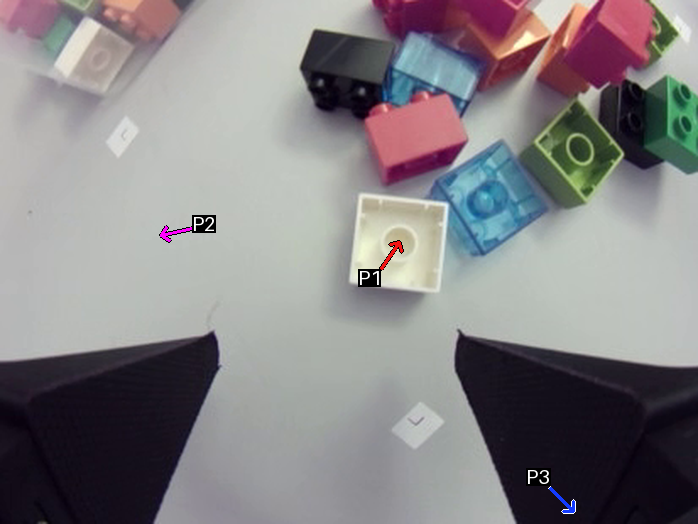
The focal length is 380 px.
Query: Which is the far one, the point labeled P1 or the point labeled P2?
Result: the point labeled P2
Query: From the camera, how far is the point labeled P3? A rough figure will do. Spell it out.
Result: fifty millimetres
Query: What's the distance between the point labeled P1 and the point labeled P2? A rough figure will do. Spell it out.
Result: one hundred eight millimetres
